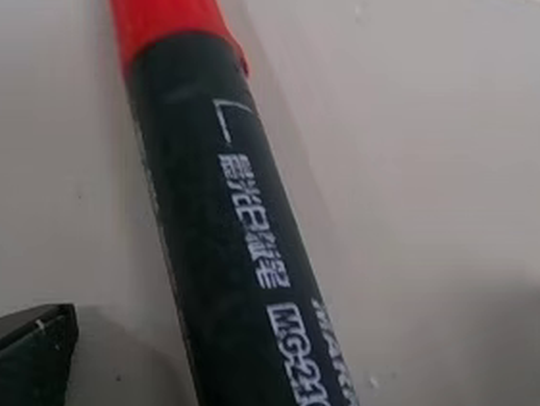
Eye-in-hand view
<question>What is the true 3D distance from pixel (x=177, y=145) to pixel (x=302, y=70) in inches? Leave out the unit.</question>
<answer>1.6</answer>
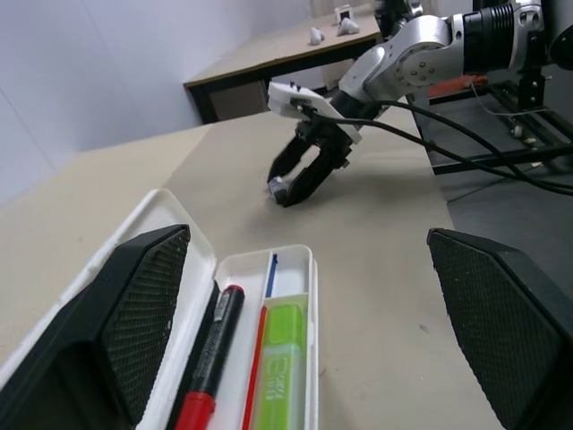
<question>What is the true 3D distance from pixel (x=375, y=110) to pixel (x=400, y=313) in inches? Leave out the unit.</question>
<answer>8.5</answer>
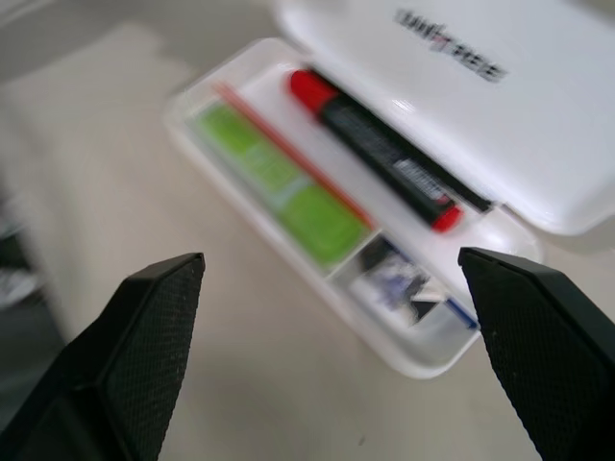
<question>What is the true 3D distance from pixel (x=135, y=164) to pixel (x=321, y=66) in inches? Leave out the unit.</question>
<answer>4.8</answer>
